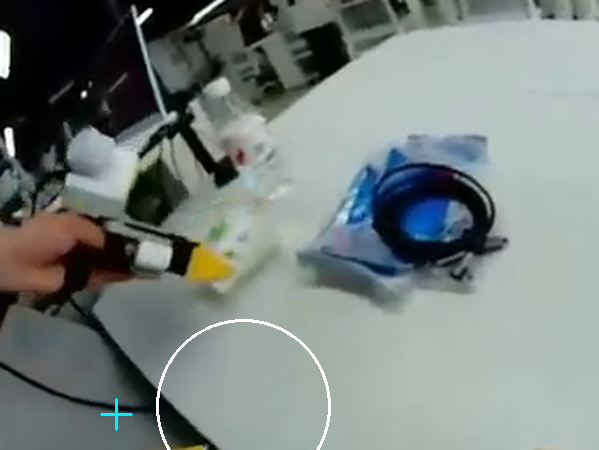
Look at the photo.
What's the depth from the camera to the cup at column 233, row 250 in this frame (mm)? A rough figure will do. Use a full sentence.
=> Relative to the camera, the cup at column 233, row 250 sits at a depth of 359 mm.
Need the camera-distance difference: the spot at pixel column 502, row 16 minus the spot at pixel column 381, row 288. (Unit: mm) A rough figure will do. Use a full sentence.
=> The extra depth of the spot at pixel column 502, row 16 over the spot at pixel column 381, row 288 is 1280 mm.
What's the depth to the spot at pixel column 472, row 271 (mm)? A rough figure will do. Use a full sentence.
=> The spot at pixel column 472, row 271 has a depth from the camera of 258 mm.
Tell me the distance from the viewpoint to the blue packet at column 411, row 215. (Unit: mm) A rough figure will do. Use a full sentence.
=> The depth of the blue packet at column 411, row 215 is 315 mm.
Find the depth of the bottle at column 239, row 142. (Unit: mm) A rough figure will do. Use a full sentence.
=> The bottle at column 239, row 142 lies at roughly 451 mm from the camera.
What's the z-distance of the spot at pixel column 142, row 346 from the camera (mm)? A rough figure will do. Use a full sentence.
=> Relative to the camera, the spot at pixel column 142, row 346 sits at a depth of 399 mm.
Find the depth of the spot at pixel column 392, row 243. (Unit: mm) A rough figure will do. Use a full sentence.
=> In this image, the depth of the spot at pixel column 392, row 243 is roughly 276 mm.
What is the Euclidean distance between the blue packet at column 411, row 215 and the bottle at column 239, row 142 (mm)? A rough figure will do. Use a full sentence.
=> The real-world distance between the blue packet at column 411, row 215 and the bottle at column 239, row 142 is approximately 241 mm.
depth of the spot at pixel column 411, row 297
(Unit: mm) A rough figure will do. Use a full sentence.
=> Along the camera's viewing axis, the spot at pixel column 411, row 297 is 268 mm out.
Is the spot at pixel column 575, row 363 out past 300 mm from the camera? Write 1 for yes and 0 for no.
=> 0
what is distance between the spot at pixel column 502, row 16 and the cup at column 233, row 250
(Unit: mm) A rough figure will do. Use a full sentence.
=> The spot at pixel column 502, row 16 and the cup at column 233, row 250 are 2060 mm apart.
